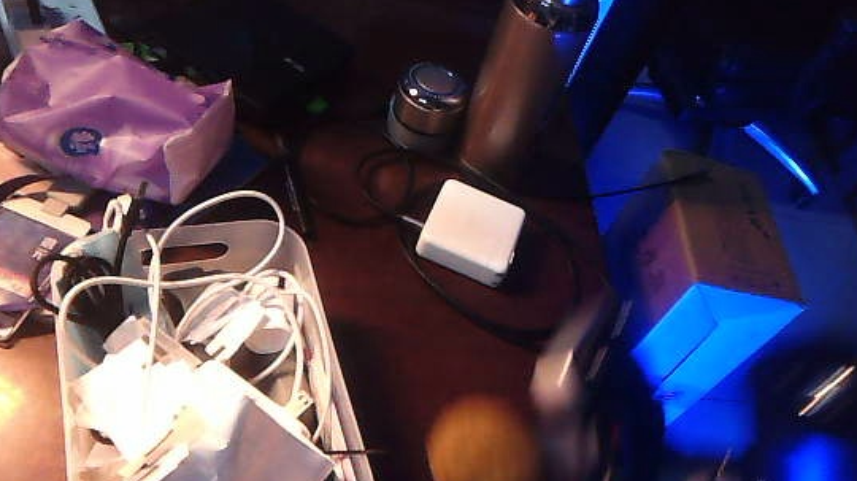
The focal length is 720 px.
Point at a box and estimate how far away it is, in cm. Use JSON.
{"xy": [708, 280], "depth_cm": 65.6}
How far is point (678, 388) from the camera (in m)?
0.79
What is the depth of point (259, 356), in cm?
50.3
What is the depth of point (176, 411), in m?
0.38
